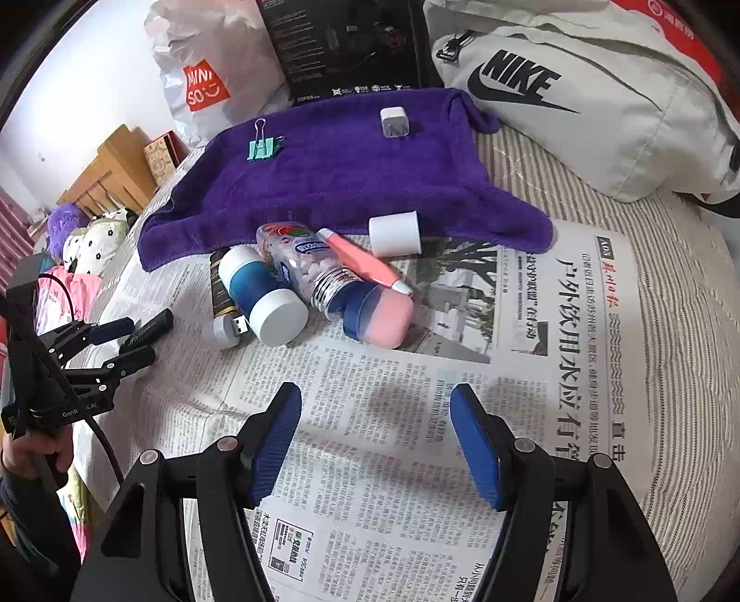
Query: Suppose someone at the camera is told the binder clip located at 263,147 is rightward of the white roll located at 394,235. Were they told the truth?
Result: no
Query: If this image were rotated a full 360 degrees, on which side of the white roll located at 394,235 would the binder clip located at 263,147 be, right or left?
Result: left
